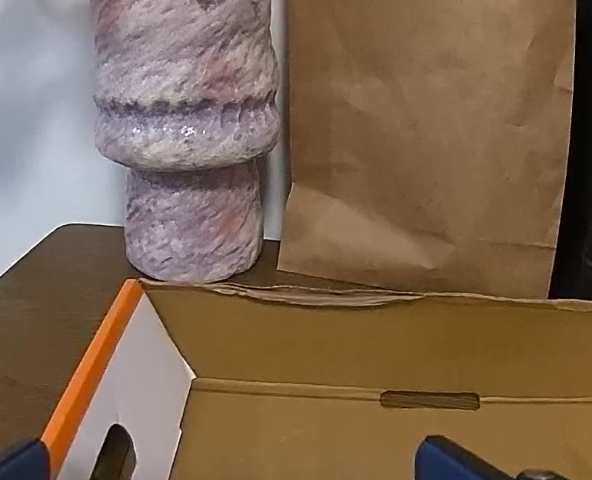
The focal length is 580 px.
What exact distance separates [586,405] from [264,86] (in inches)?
11.42

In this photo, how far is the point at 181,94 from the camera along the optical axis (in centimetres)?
34.3

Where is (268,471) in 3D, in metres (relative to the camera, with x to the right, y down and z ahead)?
(-0.012, 0.112, 0.263)

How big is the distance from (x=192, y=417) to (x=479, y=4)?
31.6 centimetres

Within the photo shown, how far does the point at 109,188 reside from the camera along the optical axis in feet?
1.729

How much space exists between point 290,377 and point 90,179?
321 mm

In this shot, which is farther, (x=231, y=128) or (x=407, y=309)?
(x=231, y=128)

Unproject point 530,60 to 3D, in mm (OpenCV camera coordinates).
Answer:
(160, -124, 355)

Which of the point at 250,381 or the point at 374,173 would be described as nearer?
the point at 250,381

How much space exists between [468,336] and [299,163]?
197 mm

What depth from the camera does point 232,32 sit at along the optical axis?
34.5 centimetres

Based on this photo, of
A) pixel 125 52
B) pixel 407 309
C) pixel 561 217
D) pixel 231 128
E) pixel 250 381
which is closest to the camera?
pixel 407 309

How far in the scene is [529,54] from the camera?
1.158ft

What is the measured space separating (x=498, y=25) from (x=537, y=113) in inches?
2.53

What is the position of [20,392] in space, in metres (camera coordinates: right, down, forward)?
(-0.162, 0.088, 0.303)

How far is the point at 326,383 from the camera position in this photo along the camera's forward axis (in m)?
0.313

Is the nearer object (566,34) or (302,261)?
(566,34)

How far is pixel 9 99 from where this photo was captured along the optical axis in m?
0.505

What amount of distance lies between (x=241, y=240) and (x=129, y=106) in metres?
0.130

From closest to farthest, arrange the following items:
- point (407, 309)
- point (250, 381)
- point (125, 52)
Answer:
point (407, 309), point (250, 381), point (125, 52)

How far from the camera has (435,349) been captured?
30.0 cm

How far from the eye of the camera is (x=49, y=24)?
1.530 feet

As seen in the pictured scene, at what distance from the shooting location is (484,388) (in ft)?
1.019
